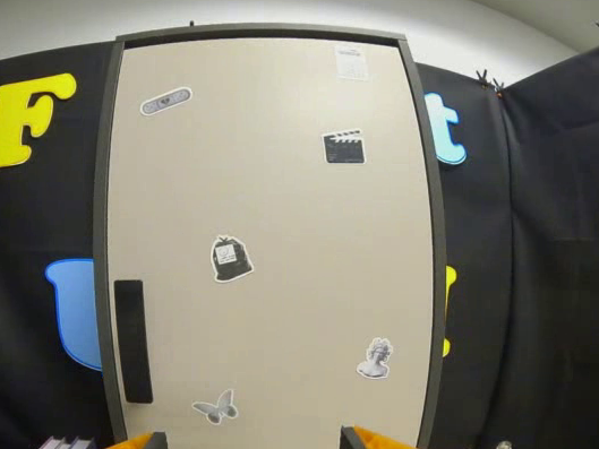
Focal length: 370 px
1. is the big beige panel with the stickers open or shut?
it looks shut
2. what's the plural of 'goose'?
geese
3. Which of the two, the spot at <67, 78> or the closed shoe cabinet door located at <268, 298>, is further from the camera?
spot at <67, 78>
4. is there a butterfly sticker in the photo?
yes, there is
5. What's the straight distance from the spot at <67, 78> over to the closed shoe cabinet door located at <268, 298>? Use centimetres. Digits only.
93.7
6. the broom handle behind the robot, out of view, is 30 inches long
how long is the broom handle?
30 inches
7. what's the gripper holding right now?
nothing
